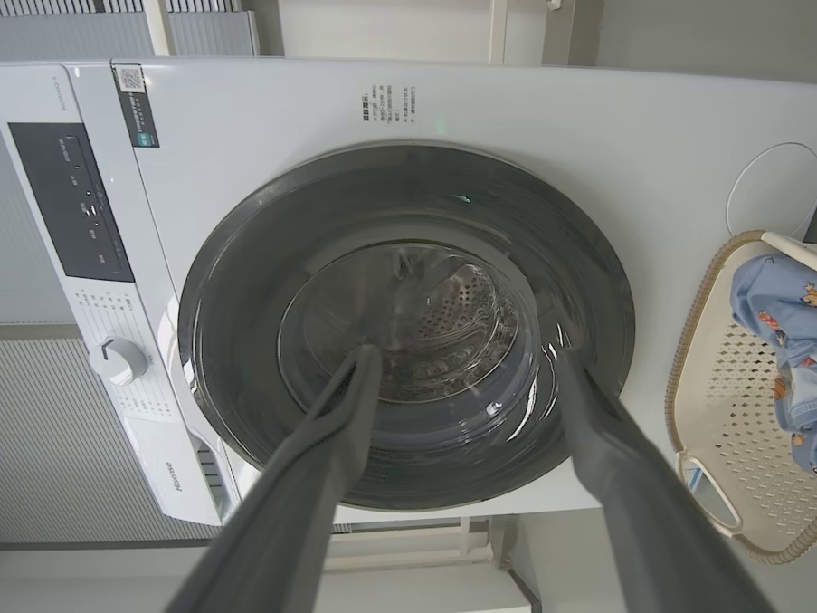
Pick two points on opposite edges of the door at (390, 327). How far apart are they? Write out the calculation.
Physical size ~ 44.2 cm
Edge pixels: (184, 327), (634, 327)
Apparent size = 634 - 184 = 450 px
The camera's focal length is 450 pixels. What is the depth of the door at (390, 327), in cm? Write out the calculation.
Depth = focal length * physical size / apparent size = 450 * 44.2 / 450 = 44.2 cm
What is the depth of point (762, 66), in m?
0.562
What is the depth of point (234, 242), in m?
0.375
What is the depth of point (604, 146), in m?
0.414
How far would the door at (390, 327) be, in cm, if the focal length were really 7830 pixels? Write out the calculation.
Depth = focal length * physical size / apparent size = 7830 * 44.2 / 450 = 769.1 cm
